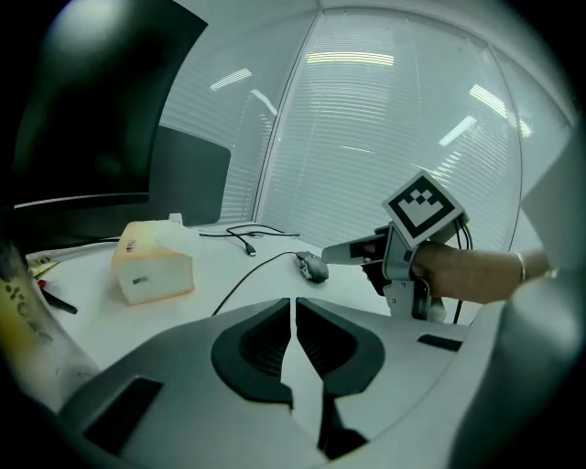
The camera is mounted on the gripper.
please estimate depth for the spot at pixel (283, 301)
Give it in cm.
9.8 cm.
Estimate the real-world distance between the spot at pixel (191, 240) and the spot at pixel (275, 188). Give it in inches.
Approximately 19.2 in.
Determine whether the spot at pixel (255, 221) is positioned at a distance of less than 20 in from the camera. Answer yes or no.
no
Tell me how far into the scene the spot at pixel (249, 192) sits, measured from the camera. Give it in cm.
Approximately 57.5 cm.
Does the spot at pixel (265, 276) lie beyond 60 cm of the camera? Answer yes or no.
no
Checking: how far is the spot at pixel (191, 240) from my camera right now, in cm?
Maybe 17.6 cm.
